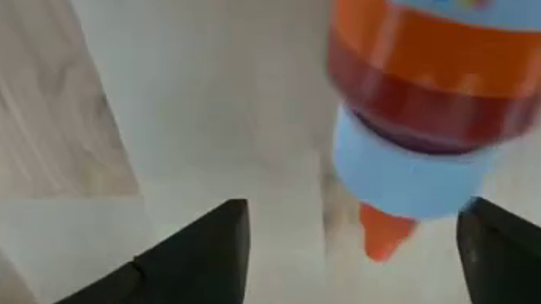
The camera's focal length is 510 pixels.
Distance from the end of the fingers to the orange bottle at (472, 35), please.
About 2.3 inches
